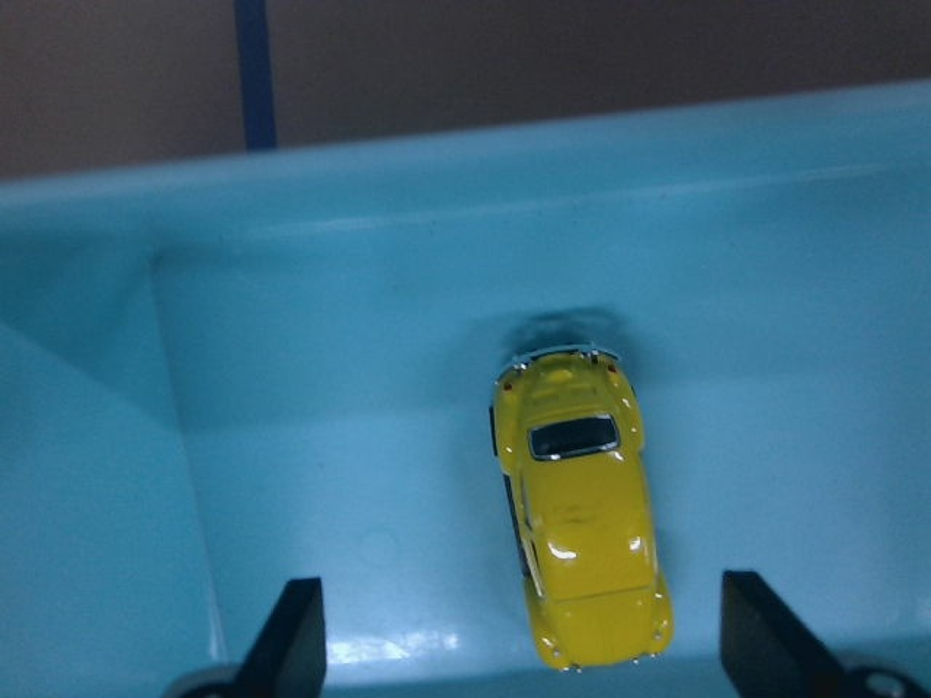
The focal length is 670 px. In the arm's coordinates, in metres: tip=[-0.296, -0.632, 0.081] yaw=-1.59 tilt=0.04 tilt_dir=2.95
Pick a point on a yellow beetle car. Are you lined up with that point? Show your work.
Yellow beetle car: at (579, 506)
Where the gripper would land: (509, 518)
Error right in the picture ≈ 0.021 m
Error up in the picture ≈ 0.007 m
Picture right, in the arm's axes = (cos(yaw), sin(yaw)) = (cos(-1.59), sin(-1.59)) = (-0.019, -1.000)
Picture up, in the arm's axes = (-sin(yaw), cos(yaw)) = (1.000, -0.019)
Move = error right × picture right + error up × picture up = 0.021 × (-0.019, -1.000) + 0.007 × (1.000, -0.019) = (0.007, -0.021) m
New position = tip + move = (-0.296, -0.632) + (0.007, -0.021) = (-0.289, -0.653) m
Length of the move = √(0.007² + (-0.021)²) = 0.022 m
Lined up (within 0.02 m)? 0.022 ≥ 0.02, so no
